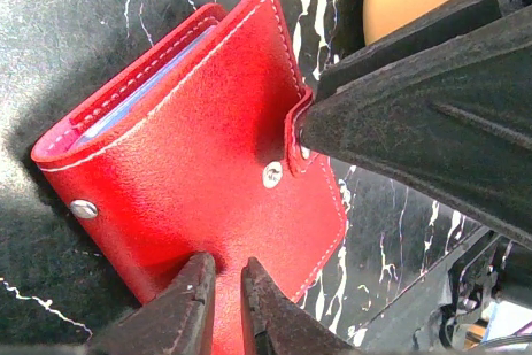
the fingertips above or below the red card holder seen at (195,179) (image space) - below
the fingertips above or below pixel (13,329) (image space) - above
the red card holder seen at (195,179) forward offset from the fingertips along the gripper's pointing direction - 9 millimetres
